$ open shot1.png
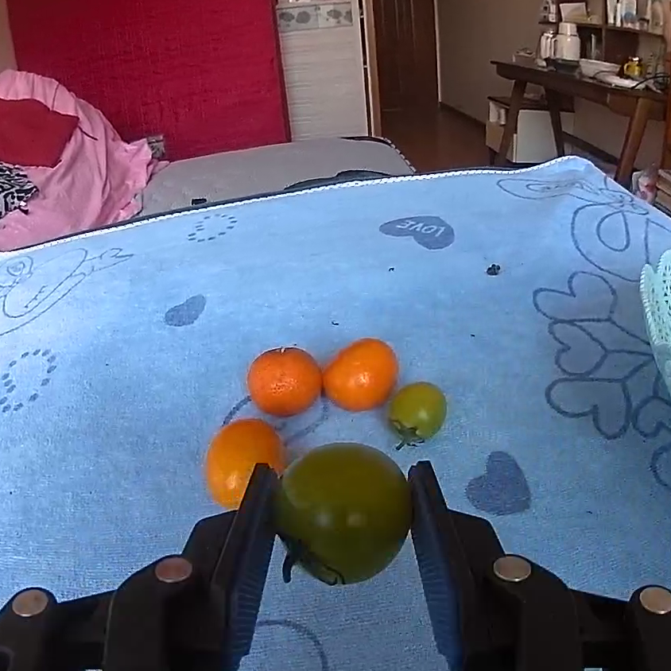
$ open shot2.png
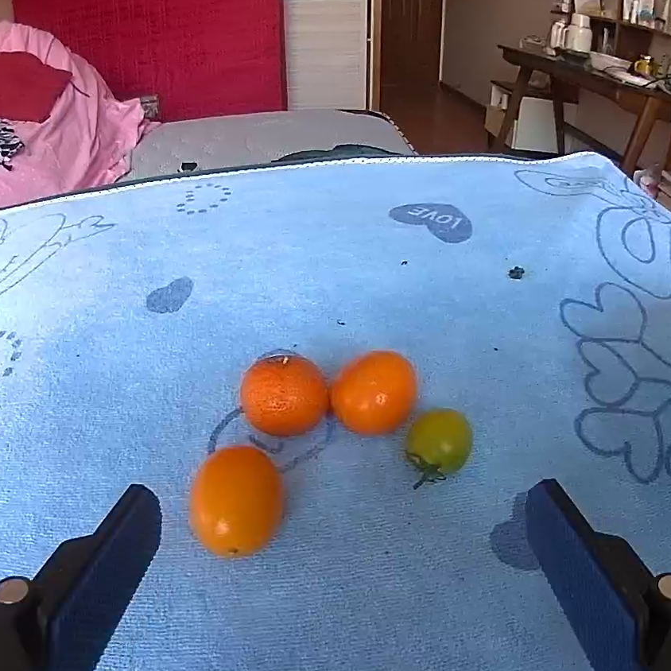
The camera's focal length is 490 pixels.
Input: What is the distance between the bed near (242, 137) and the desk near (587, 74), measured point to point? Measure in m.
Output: 1.388 m.
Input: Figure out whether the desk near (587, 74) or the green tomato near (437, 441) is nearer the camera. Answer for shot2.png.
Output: The green tomato.
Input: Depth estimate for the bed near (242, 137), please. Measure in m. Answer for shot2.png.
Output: 1.742 m.
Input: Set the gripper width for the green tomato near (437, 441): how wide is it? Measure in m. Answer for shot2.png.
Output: 0.030 m.
